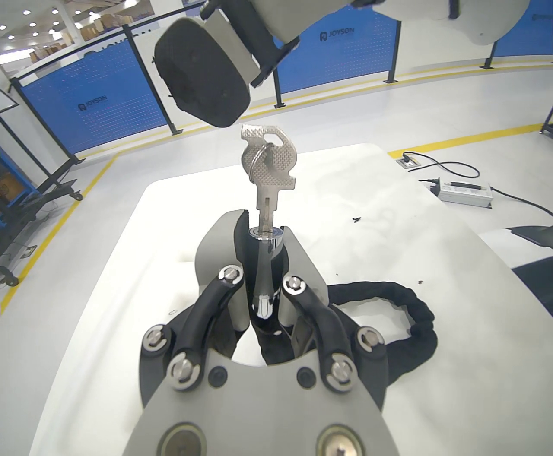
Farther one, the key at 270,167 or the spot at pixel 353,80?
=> The spot at pixel 353,80
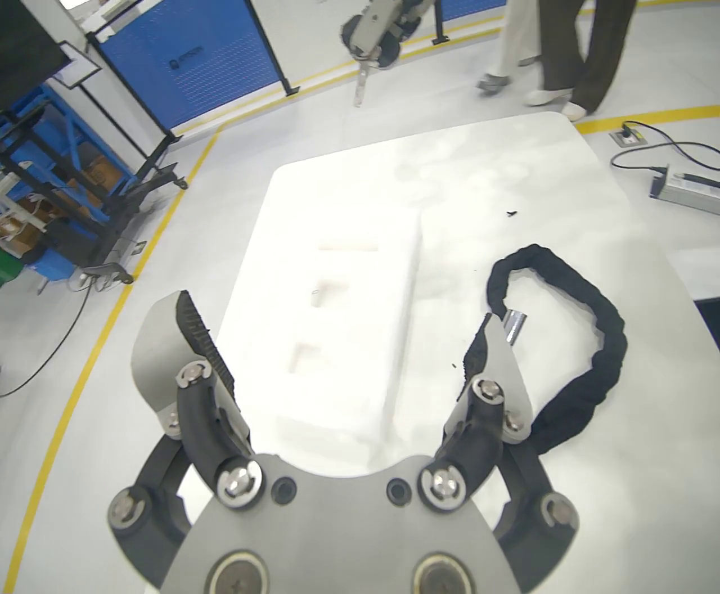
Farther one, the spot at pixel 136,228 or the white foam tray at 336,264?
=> The spot at pixel 136,228
